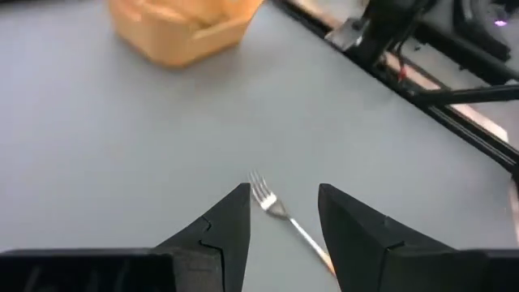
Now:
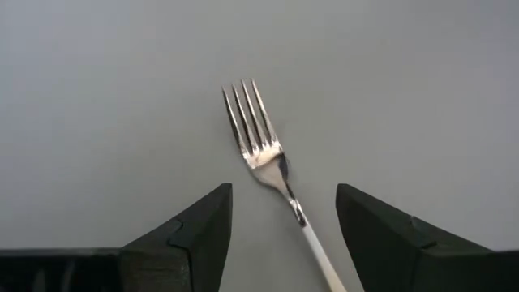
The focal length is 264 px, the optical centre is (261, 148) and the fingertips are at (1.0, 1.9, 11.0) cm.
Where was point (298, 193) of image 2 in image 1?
[293, 216]
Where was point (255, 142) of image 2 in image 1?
[264, 197]
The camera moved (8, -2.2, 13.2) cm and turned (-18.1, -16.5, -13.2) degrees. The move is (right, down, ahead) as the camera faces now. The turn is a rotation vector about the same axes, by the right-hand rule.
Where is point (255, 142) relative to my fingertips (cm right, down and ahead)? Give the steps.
Same point in image 1: (264, 197)
Lens distortion: small
Without the rotation = (264, 197) rotated by (18.1, 16.5, 13.2) degrees = (340, 122)
Disparity in x = 340 − 255 = 85 px
Pixels from centre = 340 − 261 = 79 px
Depth = (focal length × move right − pixels from centre × move ahead) / disparity = (264 × 8 − 79 × 13.2) / 85 = (2112 − 1042.8) / 85 = 1069.2 / 85 = 12.6 cm
Right of the camera = (x − centre x) × depth / focal length = (255 − 261) × 12.6 / 264 = -0.3 cm
Down from the camera = (y − centre y) × depth / focal length = (142 − 148) × 12.6 / 264 = -0.3 cm
Offset = (right, down, depth) − fingertips = (-0.3, -0.3, 12.6) − (1.0, 1.9, 11.0) = (-1.3, -2.2, 1.6) cm
Would the fingertips close on that exact spot? no
